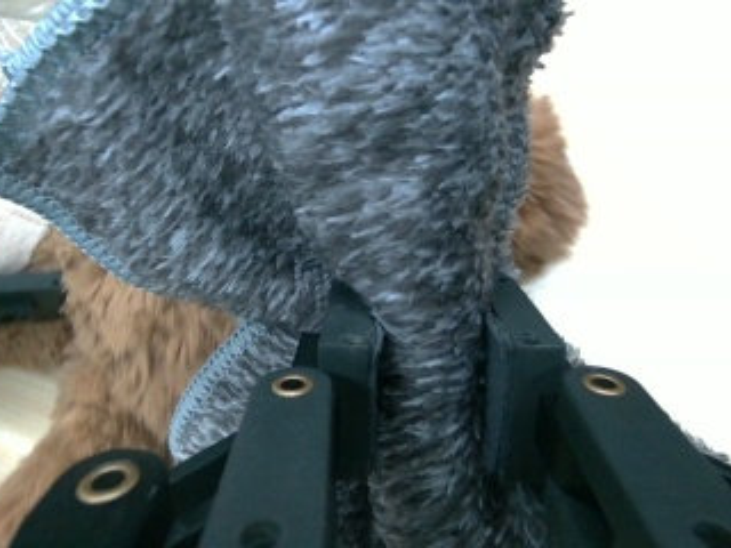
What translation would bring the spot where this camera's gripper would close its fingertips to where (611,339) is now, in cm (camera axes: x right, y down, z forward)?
(10.8, 2.5, 12.5)

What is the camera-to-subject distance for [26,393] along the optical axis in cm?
26.1

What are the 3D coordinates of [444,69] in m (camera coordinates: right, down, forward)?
(0.011, -0.028, 0.067)

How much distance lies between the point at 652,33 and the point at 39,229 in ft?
1.286

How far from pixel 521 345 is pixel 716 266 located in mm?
235

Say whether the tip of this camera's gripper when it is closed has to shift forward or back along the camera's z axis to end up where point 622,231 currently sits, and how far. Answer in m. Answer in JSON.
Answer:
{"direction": "forward", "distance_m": 0.153}

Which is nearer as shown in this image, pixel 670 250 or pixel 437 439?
pixel 437 439

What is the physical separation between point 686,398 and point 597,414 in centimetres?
20.0

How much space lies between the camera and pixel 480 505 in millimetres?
90

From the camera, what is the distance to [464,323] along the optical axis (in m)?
0.082

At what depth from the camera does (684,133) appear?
0.293 metres

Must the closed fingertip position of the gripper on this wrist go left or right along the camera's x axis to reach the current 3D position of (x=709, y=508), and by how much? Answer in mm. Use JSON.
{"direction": "right", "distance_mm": 22}

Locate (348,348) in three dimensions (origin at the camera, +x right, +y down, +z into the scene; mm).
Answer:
(-2, 11, 74)

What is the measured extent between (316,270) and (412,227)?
1.33 inches

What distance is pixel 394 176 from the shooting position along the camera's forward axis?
0.239 feet

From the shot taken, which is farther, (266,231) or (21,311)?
(21,311)

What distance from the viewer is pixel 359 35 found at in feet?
0.217

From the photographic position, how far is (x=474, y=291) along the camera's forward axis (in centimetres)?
8.2

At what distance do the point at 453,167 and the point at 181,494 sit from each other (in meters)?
0.058

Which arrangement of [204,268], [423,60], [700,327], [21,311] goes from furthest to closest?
[700,327], [21,311], [204,268], [423,60]

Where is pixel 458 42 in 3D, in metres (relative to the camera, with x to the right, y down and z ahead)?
(0.013, -0.031, 0.067)

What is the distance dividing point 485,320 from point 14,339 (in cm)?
23.3

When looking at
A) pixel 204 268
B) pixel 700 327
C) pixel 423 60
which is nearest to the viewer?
pixel 423 60

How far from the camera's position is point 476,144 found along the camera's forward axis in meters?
0.072

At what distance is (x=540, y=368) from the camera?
0.244 feet

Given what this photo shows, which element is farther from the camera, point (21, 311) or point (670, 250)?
point (670, 250)

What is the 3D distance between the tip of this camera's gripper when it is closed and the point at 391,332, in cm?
3.1
